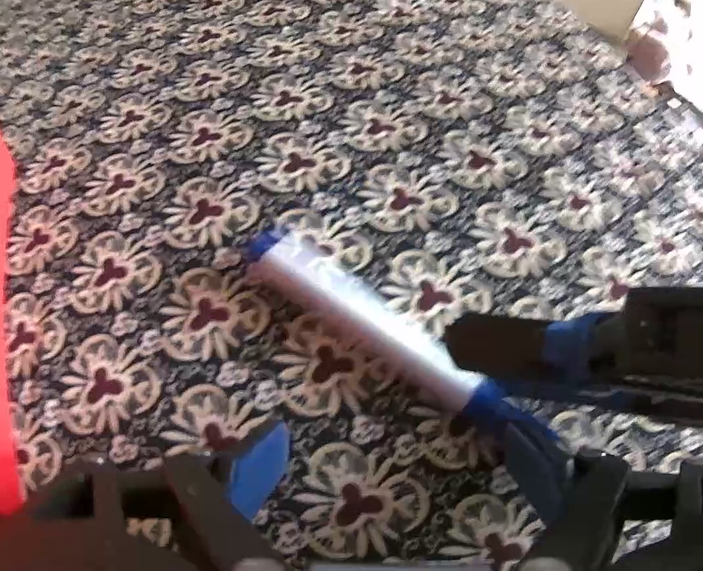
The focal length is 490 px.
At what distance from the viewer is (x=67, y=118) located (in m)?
0.237

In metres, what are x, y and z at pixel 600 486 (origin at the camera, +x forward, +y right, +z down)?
(0.074, 0.044, 0.036)

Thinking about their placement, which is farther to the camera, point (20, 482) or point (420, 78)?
point (420, 78)

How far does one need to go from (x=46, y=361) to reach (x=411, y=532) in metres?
0.152

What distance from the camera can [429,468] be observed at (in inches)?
6.10

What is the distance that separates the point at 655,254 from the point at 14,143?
14.00 inches

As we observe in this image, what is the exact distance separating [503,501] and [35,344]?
0.190m

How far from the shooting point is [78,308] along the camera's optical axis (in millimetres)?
179

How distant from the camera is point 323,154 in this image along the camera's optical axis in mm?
224

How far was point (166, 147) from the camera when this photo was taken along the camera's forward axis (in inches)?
8.86

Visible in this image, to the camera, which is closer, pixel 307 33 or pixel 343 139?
pixel 343 139

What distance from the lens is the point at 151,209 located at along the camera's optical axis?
20.5cm

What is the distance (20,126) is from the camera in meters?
0.236

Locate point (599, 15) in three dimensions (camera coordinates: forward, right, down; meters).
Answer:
(0.419, 0.257, -0.298)

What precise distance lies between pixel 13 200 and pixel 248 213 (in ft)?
0.440

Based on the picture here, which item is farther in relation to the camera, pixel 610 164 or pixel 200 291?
pixel 610 164

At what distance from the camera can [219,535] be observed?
0.068 m

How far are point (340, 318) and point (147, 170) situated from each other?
12.5 cm

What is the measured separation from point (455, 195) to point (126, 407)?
164 mm

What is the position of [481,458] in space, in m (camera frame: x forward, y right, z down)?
(0.157, 0.044, 0.060)

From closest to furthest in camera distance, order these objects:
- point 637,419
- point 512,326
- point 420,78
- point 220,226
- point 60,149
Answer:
1. point 512,326
2. point 637,419
3. point 220,226
4. point 60,149
5. point 420,78

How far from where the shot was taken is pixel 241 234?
0.654ft

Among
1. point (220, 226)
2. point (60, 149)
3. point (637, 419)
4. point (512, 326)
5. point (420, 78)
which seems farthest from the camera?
point (420, 78)
